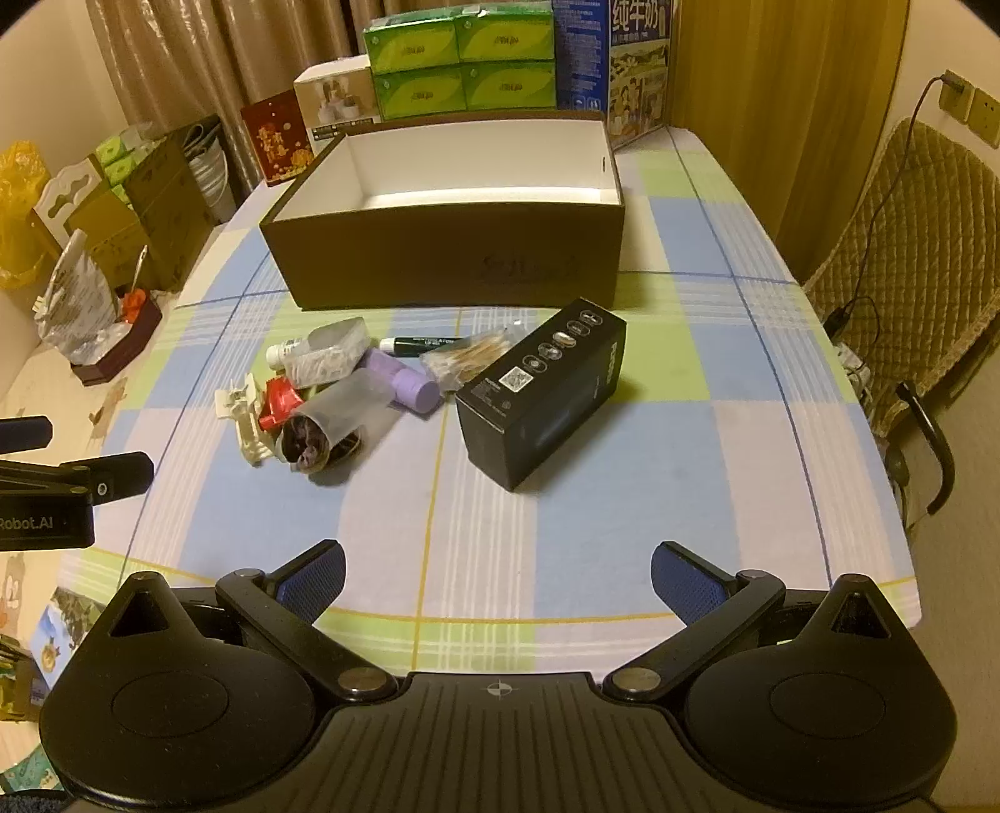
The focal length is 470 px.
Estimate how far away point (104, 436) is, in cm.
75.8
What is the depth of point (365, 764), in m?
0.04
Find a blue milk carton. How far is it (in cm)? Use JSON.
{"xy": [612, 46], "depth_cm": 47.1}
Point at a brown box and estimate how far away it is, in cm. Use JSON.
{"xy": [494, 207], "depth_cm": 35.2}
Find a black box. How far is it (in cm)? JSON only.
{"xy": [550, 382], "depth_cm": 28.7}
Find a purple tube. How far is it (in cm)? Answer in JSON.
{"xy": [418, 391], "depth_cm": 35.8}
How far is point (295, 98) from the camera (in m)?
0.55
